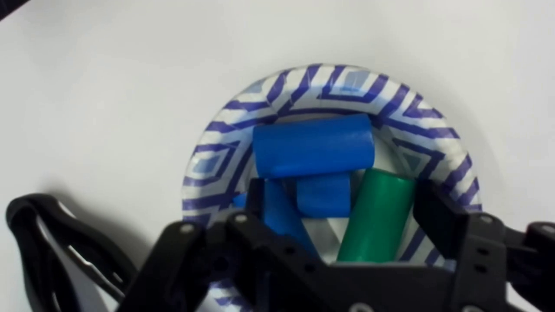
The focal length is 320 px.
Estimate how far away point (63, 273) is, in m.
0.216
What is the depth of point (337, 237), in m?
0.193
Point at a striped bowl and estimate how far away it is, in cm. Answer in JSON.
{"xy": [347, 87], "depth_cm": 14.6}
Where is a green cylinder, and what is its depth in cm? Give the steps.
Location: (377, 217)
Opposite edges: (351, 212), (403, 229)
Size in pixels = √((403 − 351)² + (229 − 212)²) = 55 px
Physical size ≈ 2.7 cm
Depth = focal length × physical size ÷ size in pixels = 320 × 2.7 ÷ 55 = 15.7 cm
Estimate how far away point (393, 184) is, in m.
0.157
